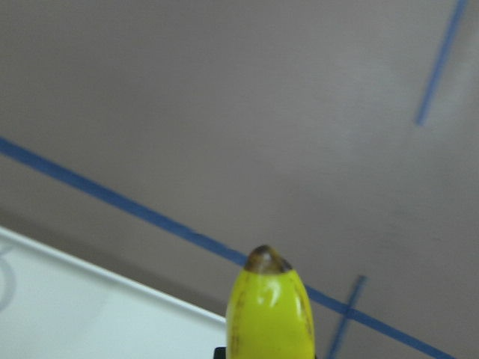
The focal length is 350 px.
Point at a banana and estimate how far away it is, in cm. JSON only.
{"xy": [270, 325], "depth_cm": 12.5}
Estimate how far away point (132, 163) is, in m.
0.228
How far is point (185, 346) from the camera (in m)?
0.231
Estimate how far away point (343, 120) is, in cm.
27.5
